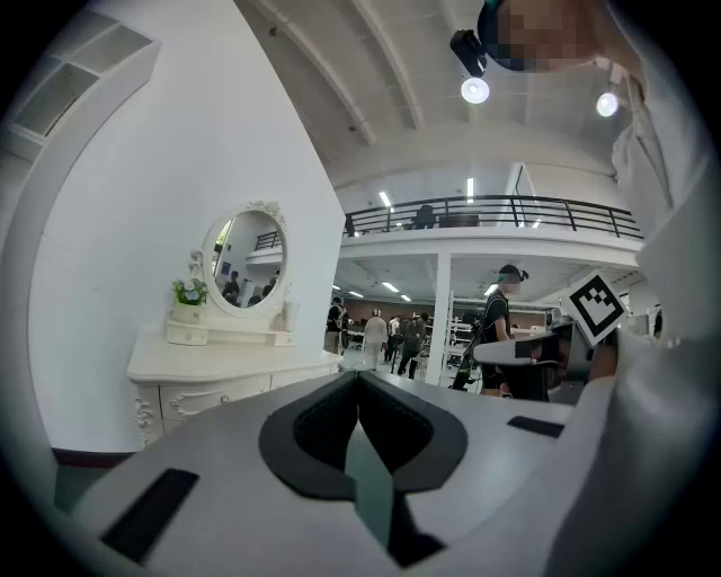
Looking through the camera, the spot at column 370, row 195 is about 4.8 meters away.
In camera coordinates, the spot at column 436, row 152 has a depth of 3.4 meters.
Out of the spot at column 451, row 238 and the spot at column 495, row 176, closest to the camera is the spot at column 451, row 238.
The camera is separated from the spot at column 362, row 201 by 5.1 meters.
